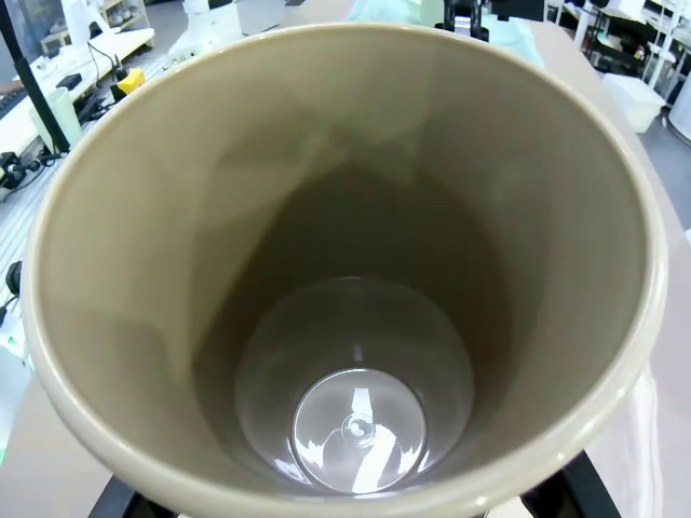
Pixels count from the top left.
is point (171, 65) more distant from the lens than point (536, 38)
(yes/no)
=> yes
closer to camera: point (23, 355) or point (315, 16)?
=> point (23, 355)
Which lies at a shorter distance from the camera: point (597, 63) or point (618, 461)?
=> point (618, 461)
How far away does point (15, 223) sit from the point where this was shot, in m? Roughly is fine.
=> 0.54
